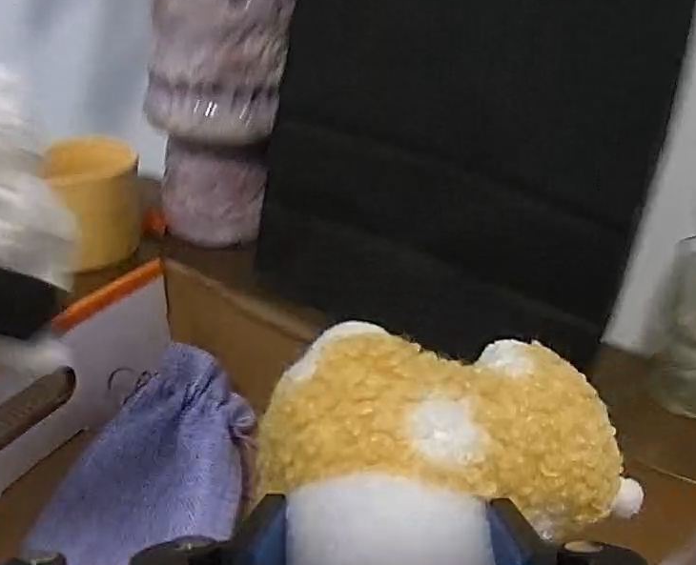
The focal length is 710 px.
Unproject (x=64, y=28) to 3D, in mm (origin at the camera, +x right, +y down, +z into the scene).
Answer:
(-330, -300, 744)

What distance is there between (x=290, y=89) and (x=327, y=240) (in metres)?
0.11

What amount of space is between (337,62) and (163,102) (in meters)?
0.15

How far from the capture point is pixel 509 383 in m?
0.16

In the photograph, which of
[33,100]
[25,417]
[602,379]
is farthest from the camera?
[33,100]

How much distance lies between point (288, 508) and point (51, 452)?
27.1 cm

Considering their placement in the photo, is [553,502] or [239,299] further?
[239,299]

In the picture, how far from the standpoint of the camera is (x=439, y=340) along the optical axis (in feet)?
1.57

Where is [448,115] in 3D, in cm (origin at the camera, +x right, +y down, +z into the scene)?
(6.1, -10.3, 42.6)

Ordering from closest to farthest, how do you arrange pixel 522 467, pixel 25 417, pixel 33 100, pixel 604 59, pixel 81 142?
pixel 522 467 → pixel 25 417 → pixel 604 59 → pixel 81 142 → pixel 33 100

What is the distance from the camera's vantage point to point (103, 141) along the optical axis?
0.56 metres

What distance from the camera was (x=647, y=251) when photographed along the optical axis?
0.50m

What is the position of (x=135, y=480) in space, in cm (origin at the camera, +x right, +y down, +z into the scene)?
(-10.3, 9.3, 32.1)

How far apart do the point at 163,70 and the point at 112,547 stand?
356 millimetres

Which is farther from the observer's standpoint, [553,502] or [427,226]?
[427,226]

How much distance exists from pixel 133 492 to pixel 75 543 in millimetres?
38

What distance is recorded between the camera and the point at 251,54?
1.636ft

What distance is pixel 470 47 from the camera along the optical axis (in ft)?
1.32

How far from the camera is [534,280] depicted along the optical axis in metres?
0.43

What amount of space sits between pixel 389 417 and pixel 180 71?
43.0 centimetres

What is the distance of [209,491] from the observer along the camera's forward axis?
0.32 m

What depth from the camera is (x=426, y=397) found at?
0.14 m

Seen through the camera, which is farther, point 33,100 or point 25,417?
point 33,100
